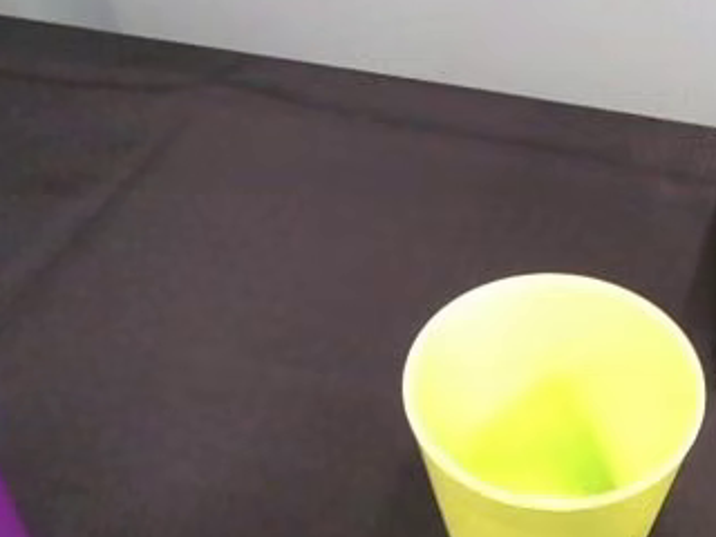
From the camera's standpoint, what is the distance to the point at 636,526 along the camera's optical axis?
0.578 ft

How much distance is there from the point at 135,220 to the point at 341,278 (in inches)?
3.84

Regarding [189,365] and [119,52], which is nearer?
[189,365]

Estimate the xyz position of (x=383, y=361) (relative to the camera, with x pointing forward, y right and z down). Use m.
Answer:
(0.303, 0.009, 0.032)

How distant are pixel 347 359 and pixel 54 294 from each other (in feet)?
0.400

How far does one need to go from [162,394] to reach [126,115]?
7.18 inches

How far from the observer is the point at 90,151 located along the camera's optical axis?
1.376ft

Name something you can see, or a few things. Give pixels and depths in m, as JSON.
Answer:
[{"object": "yellow-green cup", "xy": [556, 448], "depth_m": 0.235}]

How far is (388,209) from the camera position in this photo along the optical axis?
36.3 centimetres

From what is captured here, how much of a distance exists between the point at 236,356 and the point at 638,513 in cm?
17.5

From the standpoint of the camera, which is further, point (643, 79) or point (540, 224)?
point (643, 79)

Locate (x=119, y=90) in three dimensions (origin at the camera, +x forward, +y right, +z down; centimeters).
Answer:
(45.5, -11.6, -8.7)

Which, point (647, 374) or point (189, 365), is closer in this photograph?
point (647, 374)

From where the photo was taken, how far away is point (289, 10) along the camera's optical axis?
77.9 centimetres

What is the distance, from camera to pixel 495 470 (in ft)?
0.779

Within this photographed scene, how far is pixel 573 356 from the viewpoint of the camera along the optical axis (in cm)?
21.3

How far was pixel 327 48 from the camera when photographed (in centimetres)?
78.5

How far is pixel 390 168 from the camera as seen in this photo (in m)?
0.382
